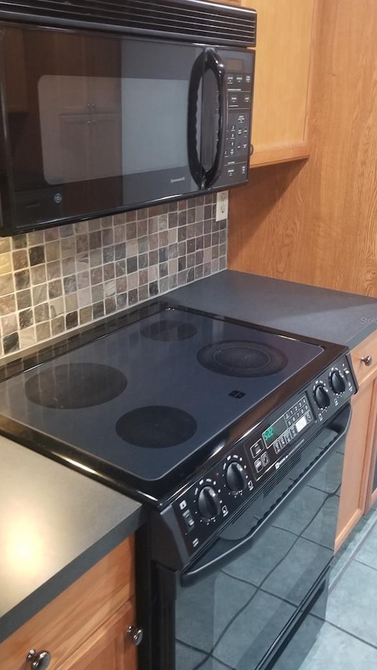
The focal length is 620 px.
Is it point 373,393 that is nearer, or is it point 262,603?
point 262,603

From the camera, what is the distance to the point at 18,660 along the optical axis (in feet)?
2.77

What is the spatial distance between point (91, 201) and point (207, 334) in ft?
1.96

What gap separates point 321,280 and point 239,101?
77 centimetres

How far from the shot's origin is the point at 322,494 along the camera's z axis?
5.03 ft

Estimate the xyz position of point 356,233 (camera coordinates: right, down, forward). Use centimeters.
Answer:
(52, -31, 189)

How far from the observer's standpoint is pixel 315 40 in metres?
1.77

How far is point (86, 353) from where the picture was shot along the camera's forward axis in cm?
148

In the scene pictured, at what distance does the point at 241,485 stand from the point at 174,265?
0.94 m

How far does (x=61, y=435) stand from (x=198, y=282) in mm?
999

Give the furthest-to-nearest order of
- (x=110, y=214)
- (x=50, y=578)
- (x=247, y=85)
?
1. (x=247, y=85)
2. (x=110, y=214)
3. (x=50, y=578)

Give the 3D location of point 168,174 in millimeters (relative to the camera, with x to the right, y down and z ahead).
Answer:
(-43, -335, 1276)

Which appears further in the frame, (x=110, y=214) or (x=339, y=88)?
(x=339, y=88)

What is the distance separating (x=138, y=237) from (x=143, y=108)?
586 mm

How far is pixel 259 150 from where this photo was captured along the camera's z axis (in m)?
1.65

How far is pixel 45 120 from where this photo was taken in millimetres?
997

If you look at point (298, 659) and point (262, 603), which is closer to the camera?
point (262, 603)

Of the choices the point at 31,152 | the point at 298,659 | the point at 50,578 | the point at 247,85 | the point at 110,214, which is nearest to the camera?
the point at 50,578

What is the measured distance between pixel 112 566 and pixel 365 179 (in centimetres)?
135

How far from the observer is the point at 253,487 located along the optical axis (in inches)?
44.5

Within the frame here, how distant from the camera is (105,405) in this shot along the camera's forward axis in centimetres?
124

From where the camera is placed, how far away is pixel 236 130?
1428 mm

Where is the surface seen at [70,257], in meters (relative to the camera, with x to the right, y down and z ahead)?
(-0.29, -0.19, 1.53)
